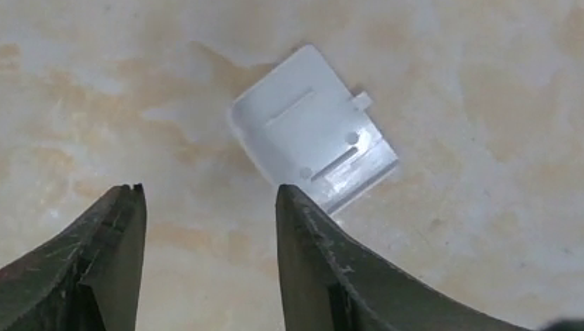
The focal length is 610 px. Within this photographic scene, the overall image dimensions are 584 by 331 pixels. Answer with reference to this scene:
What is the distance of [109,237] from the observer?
4.13 inches

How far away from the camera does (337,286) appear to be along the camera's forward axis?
8.9 cm

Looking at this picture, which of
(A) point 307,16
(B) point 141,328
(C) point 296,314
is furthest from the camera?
(B) point 141,328

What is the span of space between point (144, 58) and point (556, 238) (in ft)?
0.48

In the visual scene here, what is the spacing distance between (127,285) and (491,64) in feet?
0.42

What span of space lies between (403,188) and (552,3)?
0.07m

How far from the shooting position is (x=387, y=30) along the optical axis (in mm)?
186

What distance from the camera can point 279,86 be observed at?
187 millimetres

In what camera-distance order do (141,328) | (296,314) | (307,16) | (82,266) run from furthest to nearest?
(141,328) > (307,16) > (296,314) > (82,266)

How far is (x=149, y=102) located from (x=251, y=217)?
0.05 metres

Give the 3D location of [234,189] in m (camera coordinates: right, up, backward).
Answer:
(-0.019, -0.007, -0.195)

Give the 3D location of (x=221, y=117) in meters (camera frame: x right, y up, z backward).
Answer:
(-0.022, 0.015, -0.188)

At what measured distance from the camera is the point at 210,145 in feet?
0.62

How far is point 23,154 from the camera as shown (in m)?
0.18

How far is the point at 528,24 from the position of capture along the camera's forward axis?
0.19 meters

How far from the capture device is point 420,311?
0.263 ft

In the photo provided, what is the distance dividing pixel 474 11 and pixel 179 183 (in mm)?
105

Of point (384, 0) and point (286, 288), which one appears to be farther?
point (384, 0)

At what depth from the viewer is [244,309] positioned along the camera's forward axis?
208 mm

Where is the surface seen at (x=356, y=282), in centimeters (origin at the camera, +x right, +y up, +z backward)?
(0.9, -1.7, -9.1)

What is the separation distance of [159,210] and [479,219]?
0.340ft

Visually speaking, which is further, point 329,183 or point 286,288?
point 329,183

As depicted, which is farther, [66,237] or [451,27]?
[451,27]
